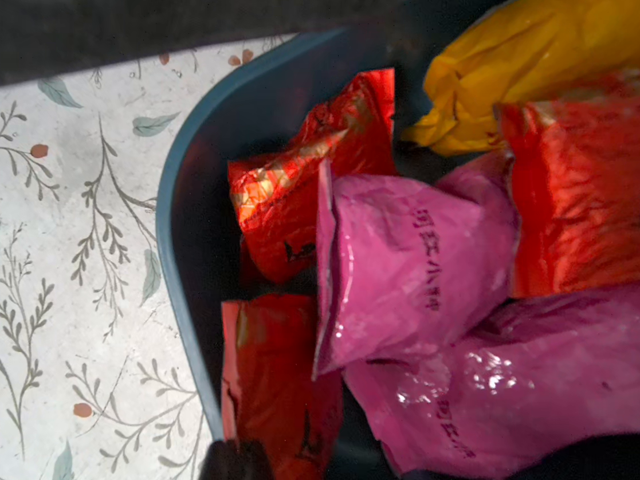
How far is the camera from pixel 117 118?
0.606ft

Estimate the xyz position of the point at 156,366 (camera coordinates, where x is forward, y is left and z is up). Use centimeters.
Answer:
(18.1, 8.2, -5.9)

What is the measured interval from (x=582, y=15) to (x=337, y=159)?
2.91 inches

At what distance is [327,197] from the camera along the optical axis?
3.97 inches

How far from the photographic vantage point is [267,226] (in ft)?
0.438

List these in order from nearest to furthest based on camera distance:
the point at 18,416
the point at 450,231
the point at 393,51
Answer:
1. the point at 450,231
2. the point at 393,51
3. the point at 18,416

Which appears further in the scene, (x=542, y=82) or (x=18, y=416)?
(x=18, y=416)

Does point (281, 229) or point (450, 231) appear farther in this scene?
point (281, 229)

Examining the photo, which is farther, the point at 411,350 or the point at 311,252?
the point at 311,252

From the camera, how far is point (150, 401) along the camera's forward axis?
0.590ft

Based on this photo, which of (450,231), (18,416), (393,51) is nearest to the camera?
(450,231)

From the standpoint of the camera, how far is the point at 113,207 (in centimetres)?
18.3

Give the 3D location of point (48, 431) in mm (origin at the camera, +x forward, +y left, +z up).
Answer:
(179, 143, -95)

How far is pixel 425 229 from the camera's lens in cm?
10.8

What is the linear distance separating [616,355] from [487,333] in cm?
3.0

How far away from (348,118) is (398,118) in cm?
3.9

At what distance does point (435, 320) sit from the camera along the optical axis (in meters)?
0.112

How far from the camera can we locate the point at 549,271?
0.393 ft

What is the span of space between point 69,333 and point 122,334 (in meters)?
0.031

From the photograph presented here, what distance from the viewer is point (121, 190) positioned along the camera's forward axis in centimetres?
18.3

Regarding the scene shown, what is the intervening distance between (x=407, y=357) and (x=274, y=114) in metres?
0.083

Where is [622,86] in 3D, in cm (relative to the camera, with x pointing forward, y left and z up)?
(11.9, -7.6, 3.7)

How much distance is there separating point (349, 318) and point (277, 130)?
0.230 feet
